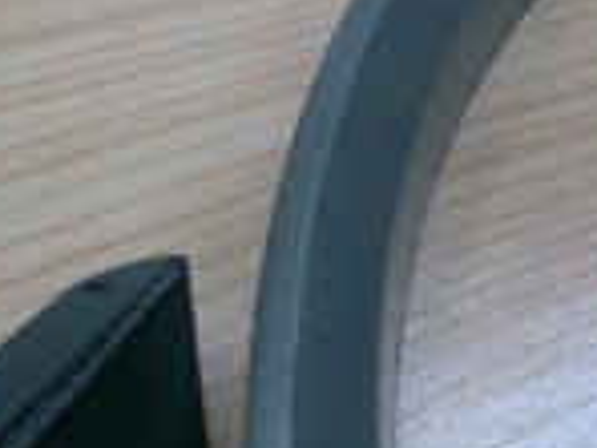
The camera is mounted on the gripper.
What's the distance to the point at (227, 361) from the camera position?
11.1 cm
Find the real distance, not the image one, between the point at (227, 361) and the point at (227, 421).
1.5 cm
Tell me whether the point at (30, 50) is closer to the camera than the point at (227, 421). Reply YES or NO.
NO
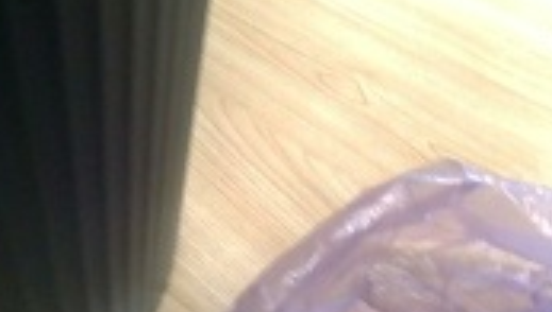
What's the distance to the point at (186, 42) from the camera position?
16.8 cm
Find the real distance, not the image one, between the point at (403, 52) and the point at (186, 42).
25.3 cm
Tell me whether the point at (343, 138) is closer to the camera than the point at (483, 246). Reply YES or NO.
NO
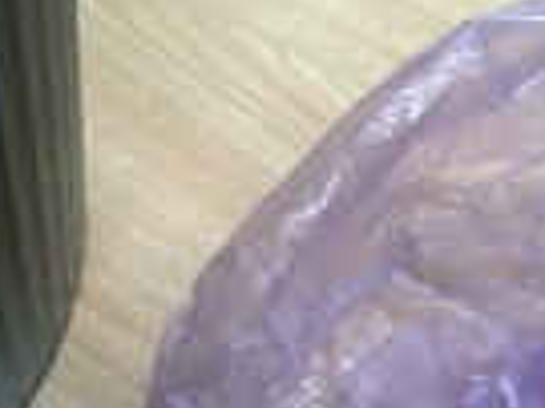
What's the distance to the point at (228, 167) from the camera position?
24.1 cm
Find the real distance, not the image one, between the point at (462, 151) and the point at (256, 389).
12.6 cm
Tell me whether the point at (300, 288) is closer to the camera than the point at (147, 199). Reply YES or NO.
YES
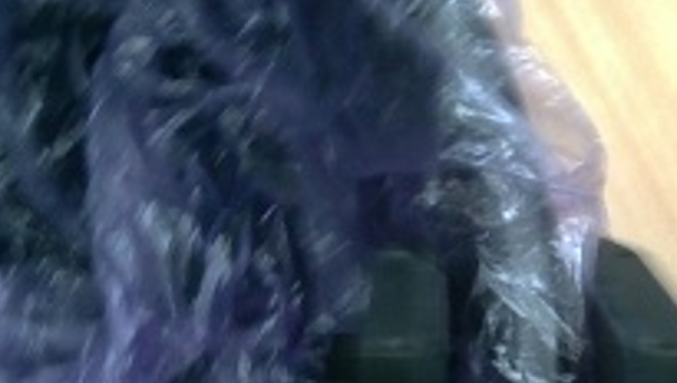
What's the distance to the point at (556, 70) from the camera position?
38.4 cm
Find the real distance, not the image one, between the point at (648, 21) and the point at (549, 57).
6.3 cm
